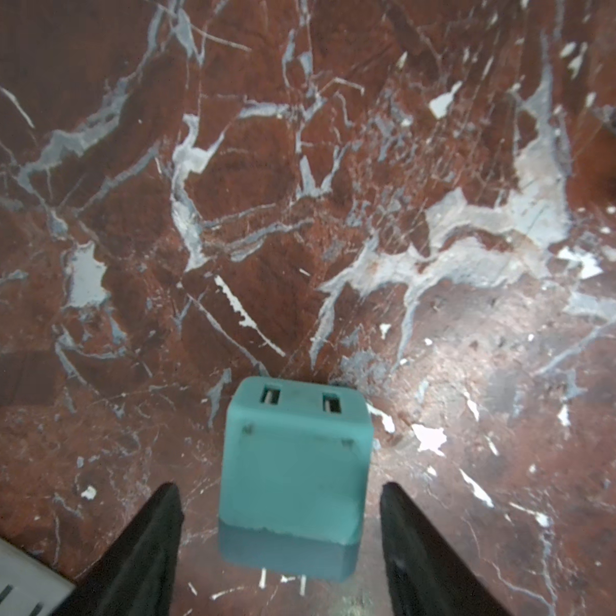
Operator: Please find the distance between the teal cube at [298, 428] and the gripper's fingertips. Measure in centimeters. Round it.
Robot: Approximately 2 cm.
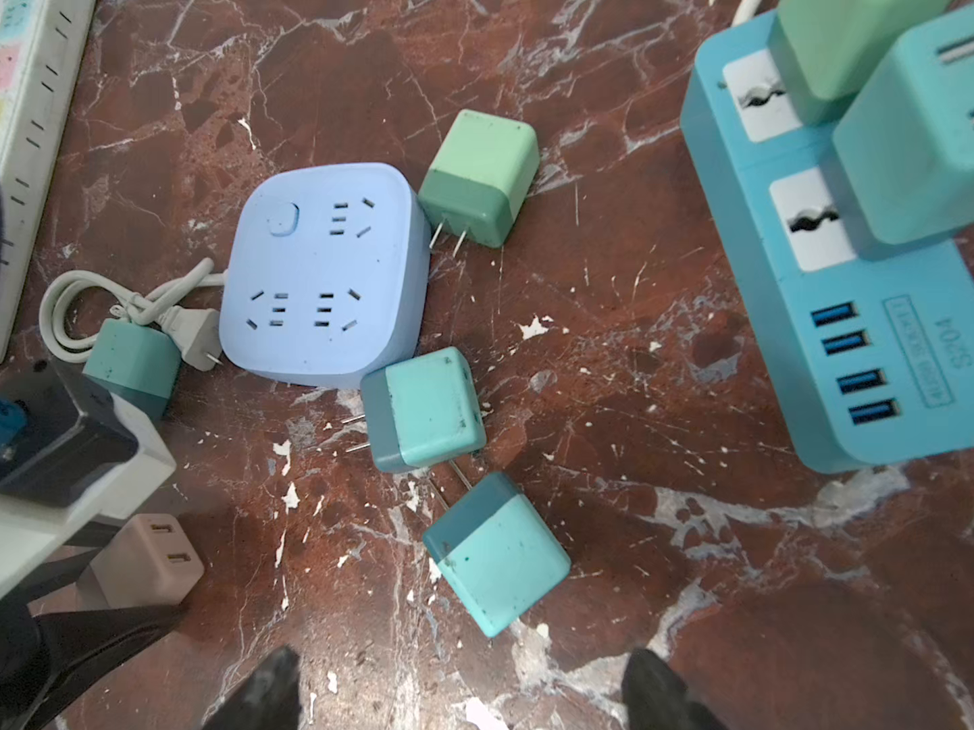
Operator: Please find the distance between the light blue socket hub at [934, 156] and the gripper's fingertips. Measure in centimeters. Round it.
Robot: Approximately 16 cm.
